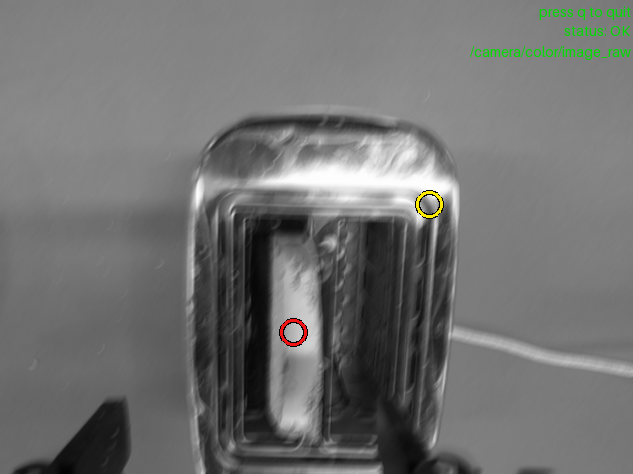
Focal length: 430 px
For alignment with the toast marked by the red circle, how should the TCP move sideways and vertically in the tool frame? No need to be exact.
17 mm right, then 18 mm up
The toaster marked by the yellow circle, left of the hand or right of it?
Right
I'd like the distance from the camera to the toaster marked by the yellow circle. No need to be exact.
234 mm
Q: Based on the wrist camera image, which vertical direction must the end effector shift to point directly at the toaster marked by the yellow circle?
Up
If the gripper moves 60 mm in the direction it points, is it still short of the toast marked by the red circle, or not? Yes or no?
No
